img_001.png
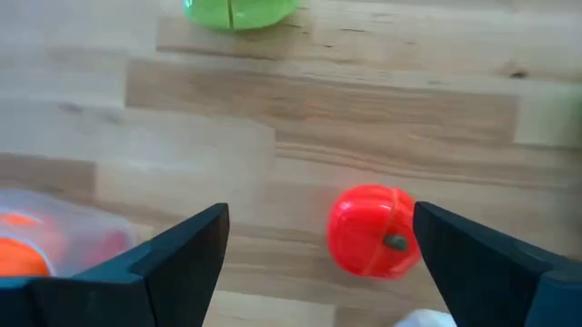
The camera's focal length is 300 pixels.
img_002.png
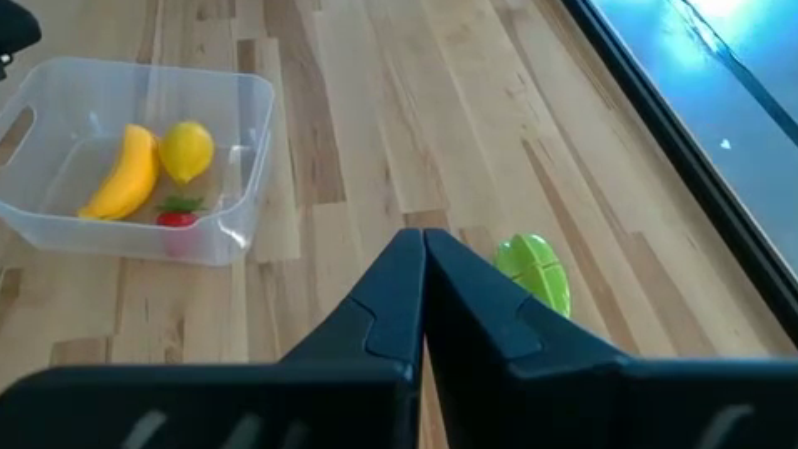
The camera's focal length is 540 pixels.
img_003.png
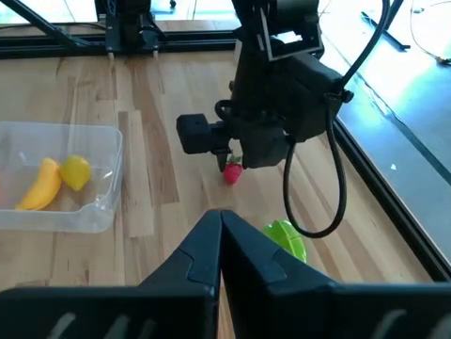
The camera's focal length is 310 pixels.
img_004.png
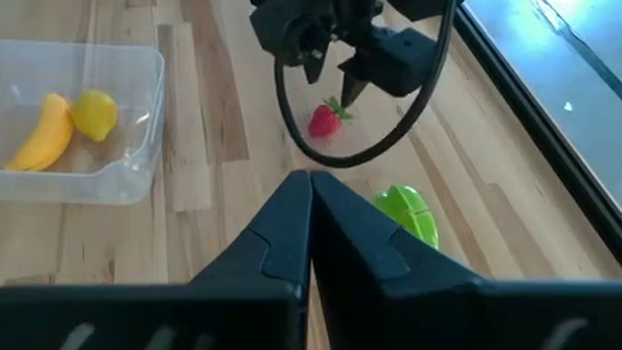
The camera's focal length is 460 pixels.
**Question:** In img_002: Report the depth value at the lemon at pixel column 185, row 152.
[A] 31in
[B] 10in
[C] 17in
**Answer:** [C]

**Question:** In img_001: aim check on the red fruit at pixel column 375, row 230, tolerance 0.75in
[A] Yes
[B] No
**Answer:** [B]

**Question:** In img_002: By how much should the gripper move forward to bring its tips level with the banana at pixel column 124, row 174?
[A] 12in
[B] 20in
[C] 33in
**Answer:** [A]

